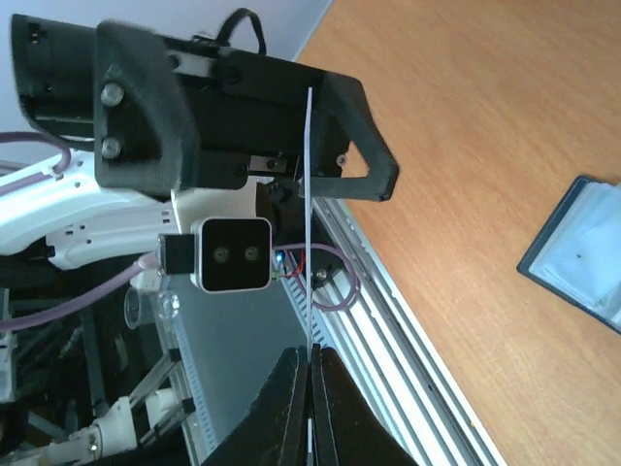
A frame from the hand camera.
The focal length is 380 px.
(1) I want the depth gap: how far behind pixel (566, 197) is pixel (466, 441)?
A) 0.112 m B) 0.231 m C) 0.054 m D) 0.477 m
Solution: C
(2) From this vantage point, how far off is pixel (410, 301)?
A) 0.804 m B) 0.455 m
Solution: B
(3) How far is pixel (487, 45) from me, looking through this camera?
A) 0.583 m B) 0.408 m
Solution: B
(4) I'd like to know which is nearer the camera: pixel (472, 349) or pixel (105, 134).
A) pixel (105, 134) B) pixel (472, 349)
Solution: A
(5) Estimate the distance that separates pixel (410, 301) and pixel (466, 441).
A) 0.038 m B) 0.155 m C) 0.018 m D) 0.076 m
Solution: B
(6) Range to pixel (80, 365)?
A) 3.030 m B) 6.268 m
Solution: A
